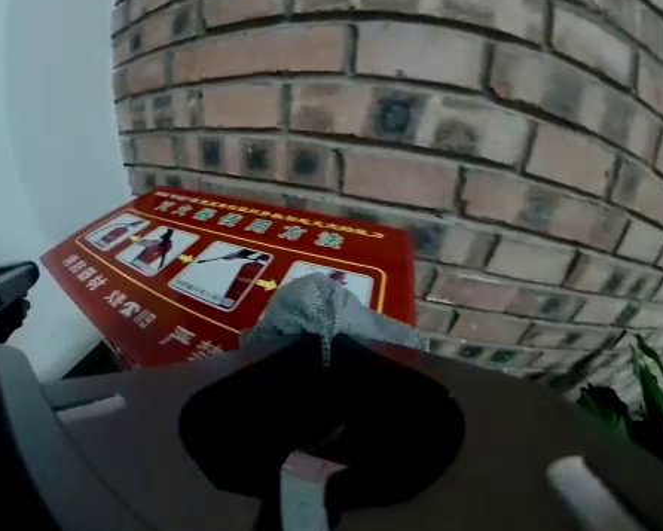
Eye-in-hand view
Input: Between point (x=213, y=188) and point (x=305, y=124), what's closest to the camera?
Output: point (x=305, y=124)
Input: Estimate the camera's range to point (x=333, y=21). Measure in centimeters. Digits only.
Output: 13
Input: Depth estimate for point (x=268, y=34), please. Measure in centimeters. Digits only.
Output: 15
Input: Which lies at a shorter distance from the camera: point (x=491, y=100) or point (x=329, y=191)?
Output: point (x=491, y=100)
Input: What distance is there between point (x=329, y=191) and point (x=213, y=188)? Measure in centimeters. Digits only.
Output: 17
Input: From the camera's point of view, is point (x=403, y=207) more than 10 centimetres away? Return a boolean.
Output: True
